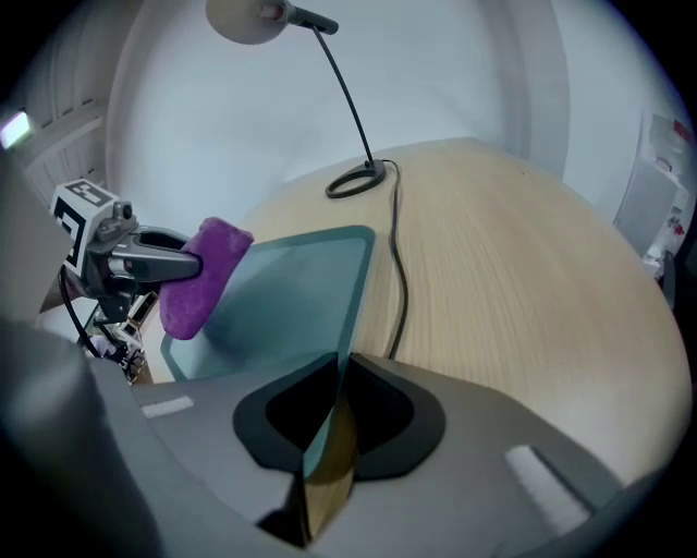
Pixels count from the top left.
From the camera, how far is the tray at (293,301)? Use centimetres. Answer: 15.6
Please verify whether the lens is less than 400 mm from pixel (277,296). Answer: yes
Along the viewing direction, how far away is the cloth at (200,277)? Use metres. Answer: 0.152
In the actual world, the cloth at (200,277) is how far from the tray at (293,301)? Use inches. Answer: 4.7
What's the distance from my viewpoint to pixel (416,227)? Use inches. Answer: 6.8
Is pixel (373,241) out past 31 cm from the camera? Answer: no
